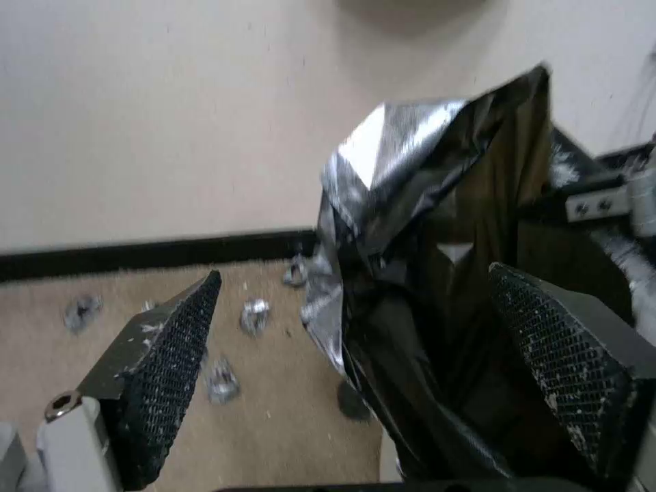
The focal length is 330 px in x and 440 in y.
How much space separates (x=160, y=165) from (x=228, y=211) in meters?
0.127

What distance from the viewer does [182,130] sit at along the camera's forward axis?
20.72 inches

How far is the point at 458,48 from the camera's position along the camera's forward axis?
527 millimetres

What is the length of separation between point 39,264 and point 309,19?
1.898ft

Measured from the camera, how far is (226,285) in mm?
624

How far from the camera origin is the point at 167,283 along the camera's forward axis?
624 millimetres

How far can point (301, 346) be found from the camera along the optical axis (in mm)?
555

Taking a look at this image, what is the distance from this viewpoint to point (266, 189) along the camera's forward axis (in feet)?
1.989

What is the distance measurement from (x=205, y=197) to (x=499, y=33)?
52.9 cm

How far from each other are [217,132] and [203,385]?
0.980 ft

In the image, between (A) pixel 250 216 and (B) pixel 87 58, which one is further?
(A) pixel 250 216

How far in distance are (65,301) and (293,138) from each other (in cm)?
46.6

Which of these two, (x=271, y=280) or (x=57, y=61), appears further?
(x=271, y=280)

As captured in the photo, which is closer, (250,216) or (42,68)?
(42,68)

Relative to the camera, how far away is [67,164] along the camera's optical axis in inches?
20.54

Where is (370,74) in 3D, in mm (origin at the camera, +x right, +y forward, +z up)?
(66, 529, 206)

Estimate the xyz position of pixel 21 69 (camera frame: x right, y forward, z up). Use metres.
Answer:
(-0.418, 0.450, 0.182)

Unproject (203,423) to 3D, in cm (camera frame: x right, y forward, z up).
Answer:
(-17.9, 47.3, -18.8)

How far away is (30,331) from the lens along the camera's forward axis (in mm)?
551

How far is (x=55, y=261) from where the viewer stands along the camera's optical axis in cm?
59.9

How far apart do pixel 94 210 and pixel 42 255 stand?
12.7 cm
